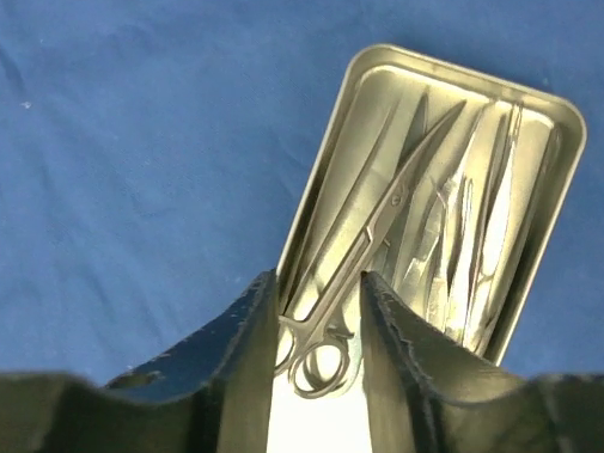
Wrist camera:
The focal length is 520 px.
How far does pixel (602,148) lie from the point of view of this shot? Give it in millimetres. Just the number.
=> 193
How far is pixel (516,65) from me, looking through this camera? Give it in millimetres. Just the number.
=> 198
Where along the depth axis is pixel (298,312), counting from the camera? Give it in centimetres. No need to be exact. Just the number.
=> 22
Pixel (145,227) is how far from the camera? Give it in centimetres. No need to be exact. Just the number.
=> 23
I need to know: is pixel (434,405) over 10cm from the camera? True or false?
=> False.
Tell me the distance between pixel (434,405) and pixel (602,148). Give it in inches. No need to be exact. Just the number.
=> 7
